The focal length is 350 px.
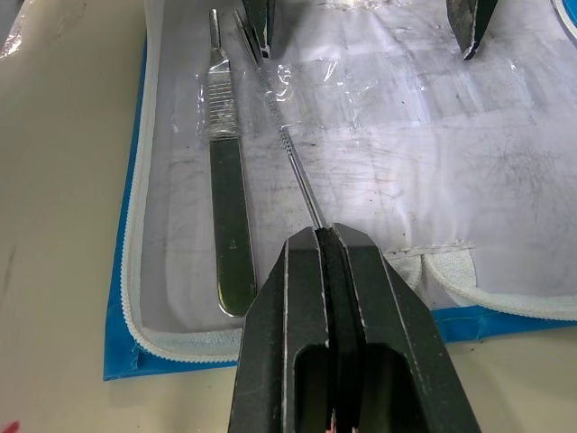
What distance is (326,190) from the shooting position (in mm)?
116

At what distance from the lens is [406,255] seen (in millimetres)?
104

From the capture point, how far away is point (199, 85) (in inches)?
5.32

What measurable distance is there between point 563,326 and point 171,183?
12.5 cm

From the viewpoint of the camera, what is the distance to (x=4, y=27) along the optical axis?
165 mm

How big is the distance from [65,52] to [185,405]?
0.16m

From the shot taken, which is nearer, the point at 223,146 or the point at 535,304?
the point at 535,304

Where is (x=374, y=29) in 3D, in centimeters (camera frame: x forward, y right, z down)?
(14.5, 3.5, -7.7)

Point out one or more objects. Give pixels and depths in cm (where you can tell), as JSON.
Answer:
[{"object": "flat silver handle", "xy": [225, 212], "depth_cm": 11.0}, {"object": "thin needle-like probe", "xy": [290, 157]}]

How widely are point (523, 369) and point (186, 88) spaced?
0.471ft

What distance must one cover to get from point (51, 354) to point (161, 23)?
5.25 inches

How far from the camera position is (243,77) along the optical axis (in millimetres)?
137

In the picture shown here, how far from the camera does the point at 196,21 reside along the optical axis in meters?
0.15

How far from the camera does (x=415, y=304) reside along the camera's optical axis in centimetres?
6.4

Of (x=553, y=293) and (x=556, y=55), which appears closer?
(x=553, y=293)

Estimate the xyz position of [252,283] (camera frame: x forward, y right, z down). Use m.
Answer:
(0.100, -0.010, 0.020)

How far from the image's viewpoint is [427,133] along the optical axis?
12.6 centimetres
